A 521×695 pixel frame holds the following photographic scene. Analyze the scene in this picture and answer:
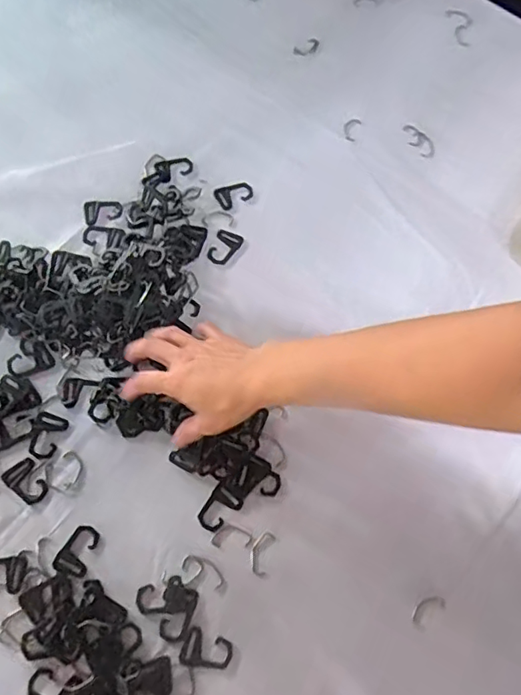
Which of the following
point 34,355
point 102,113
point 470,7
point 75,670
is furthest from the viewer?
point 470,7

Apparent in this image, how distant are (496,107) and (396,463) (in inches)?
19.59

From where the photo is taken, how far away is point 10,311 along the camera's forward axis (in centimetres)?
54.1

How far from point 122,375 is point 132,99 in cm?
36.1

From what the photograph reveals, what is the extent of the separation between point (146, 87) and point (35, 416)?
430 millimetres

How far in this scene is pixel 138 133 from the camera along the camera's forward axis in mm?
643

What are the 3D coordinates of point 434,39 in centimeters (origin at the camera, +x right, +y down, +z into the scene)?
(23.5, -41.5, 72.2)

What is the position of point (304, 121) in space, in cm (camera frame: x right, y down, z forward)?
(5.6, -28.4, 67.1)

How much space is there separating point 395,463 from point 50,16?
2.316ft

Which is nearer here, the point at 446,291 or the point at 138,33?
the point at 446,291

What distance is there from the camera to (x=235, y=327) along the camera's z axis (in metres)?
0.56

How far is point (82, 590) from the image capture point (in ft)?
1.52

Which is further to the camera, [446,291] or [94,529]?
[446,291]

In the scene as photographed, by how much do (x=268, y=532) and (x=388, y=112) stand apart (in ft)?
1.69

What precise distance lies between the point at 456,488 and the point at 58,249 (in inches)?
18.74

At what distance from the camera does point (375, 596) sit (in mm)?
471

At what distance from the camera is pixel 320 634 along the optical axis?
46.0 centimetres

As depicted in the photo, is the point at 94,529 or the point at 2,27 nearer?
the point at 94,529

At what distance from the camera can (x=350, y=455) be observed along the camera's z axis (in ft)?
1.70

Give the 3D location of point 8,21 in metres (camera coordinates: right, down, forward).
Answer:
(-0.323, -0.418, 0.686)

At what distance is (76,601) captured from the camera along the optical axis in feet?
1.51

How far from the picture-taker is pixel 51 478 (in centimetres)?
49.6

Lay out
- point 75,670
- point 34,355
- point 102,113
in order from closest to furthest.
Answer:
point 75,670
point 34,355
point 102,113
